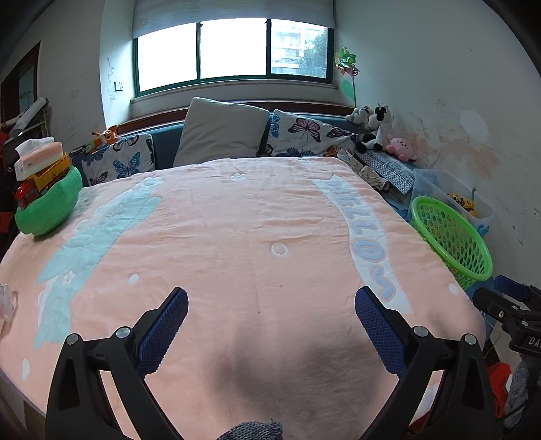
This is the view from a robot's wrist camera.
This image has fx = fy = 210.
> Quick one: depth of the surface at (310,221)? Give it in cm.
Around 36.2cm.
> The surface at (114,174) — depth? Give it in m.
1.016m or so.
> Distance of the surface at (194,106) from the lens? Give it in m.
Roughly 1.052m from the viewpoint.
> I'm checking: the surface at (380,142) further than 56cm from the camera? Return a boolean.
true
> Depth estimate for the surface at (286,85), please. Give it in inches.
That's 64.7in.
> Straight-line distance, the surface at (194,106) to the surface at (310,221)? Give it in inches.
About 45.1in apart.
